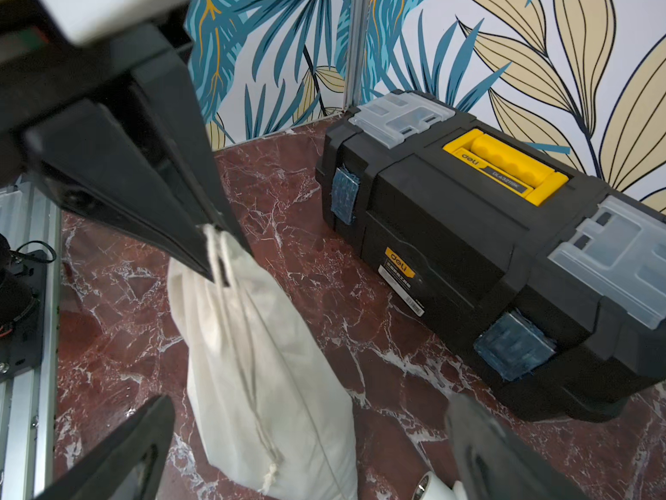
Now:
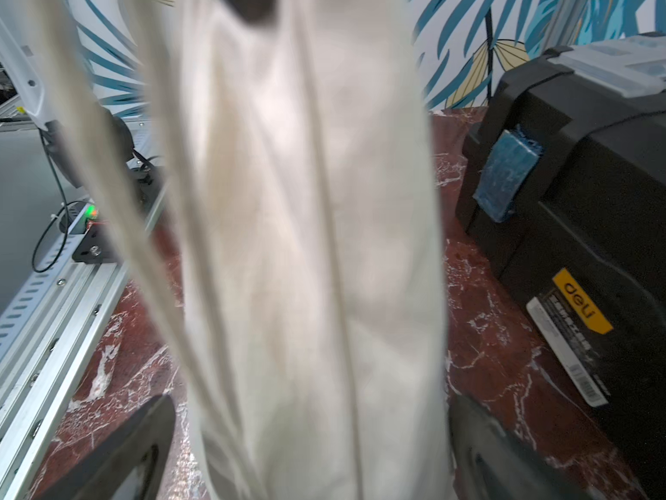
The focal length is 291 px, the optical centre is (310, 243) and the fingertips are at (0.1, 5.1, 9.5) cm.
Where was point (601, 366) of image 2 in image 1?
[416, 294]
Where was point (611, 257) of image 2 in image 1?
[403, 238]
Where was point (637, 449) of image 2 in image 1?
[439, 329]
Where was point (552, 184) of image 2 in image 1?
[369, 201]
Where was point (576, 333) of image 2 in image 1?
[403, 280]
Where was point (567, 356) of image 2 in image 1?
[402, 294]
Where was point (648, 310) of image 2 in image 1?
[423, 263]
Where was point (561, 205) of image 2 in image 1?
[377, 212]
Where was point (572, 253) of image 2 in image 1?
[388, 239]
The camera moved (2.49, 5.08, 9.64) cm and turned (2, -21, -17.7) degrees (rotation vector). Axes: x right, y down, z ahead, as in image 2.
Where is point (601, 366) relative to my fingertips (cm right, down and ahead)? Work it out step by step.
Match in image 1: (416, 294)
Lens distortion: small
With the camera's turn undone = (416, 294) rotated by (-2, 21, 17.7) degrees = (533, 374)
Shift in x = 533 − 601 = -68 px
Pixels from centre = 533 − 310 = 223 px
Depth = (focal length × move right − pixels from centre × move ahead) / shift = (291 × 2.49 − 223 × 9.64) / (-68) = (724.59 − 2149.72) / (-68) = -1425.13 / (-68) = 21.0 cm
Right of the camera ≈ 21.1 cm
Down from the camera ≈ 8.2 cm
From the fingertips = (right, down, depth) − fingertips = (21.1, 8.2, 21.0) − (0.1, 5.1, 9.5) = (21.0, 3.1, 11.5) cm
Between the fingers? no
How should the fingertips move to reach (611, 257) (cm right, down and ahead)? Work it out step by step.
Match in image 1: (403, 238)
Lens distortion: small
With the camera's turn undone = (403, 238) rotated by (-2, 21, 17.7) degrees = (536, 302)
Shift in x = 536 − 611 = -75 px
Pixels from centre = 536 − 310 = 226 px
Depth = (focal length × move right − pixels from centre × move ahead) / shift = (291 × 2.49 − 226 × 9.64) / (-75) = (724.59 − 2178.64) / (-75) = -1454.05 / (-75) = 19.4 cm
Right of the camera = (x − centre x) × depth / focal length = (611 − 310) × 19.4 / 291 = 20.1 cm
Down from the camera = (y − centre y) × depth / focal length = (257 − 243) × 19.4 / 291 = 0.9 cm
From the fingertips = (right, down, depth) − fingertips = (20.1, 0.9, 19.4) − (0.1, 5.1, 9.5) = (20.0, -4.2, 9.9) cm
Between the fingers? no
